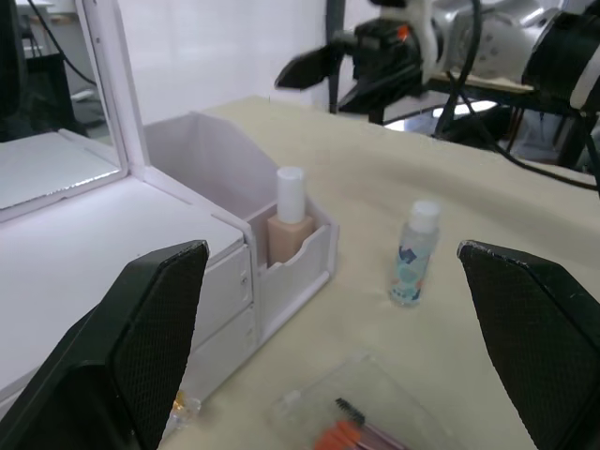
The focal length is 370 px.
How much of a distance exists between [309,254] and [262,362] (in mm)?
97

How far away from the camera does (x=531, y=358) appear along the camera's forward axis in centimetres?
7.1

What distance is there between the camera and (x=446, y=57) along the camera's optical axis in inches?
12.50

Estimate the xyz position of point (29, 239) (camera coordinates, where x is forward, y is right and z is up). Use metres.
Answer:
(0.225, -0.168, -0.011)

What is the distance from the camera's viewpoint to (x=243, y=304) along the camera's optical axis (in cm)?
25.1

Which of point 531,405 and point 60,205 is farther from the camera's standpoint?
point 60,205

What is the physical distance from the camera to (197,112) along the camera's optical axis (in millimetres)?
386

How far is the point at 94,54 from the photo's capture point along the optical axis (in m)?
0.257

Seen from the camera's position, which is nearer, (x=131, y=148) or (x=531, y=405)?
(x=531, y=405)

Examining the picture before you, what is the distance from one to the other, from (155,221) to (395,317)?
22.6 cm

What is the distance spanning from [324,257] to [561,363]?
0.291m

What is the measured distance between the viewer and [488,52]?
307 mm

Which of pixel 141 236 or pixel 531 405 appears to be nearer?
pixel 531 405

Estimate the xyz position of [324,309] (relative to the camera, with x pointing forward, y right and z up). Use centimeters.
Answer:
(34.7, 2.4, -8.2)

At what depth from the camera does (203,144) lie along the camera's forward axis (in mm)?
404

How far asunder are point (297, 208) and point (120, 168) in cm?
14.9

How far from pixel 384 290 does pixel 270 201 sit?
146 mm

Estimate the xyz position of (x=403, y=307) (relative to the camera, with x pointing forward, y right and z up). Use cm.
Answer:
(34.8, 9.9, -8.0)

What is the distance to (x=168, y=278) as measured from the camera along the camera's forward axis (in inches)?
2.94

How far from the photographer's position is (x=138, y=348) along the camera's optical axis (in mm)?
62

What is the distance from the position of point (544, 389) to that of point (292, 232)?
0.262 m
